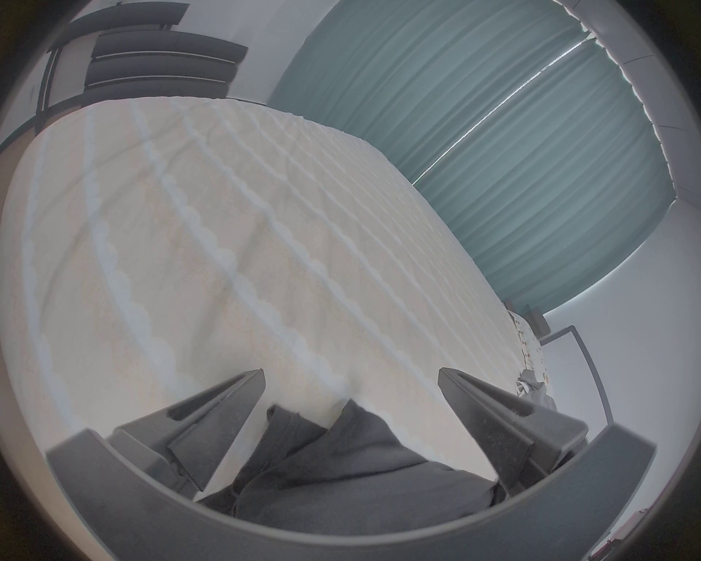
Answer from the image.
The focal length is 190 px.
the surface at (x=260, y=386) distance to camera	0.089 metres
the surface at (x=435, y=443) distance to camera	0.170 metres
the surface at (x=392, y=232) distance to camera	0.399 metres
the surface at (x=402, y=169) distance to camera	1.292 metres
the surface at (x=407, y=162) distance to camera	1.251 metres
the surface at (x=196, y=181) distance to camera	0.151 metres
